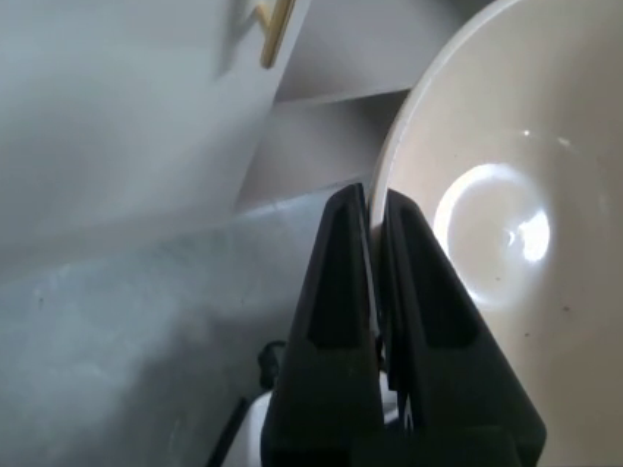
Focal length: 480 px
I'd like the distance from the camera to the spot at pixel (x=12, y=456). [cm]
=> 68.7 cm.
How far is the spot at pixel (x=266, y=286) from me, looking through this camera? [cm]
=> 87.0 cm.
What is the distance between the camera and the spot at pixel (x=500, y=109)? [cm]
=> 17.2 cm.
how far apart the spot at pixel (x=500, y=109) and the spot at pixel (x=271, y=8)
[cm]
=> 21.8 cm.
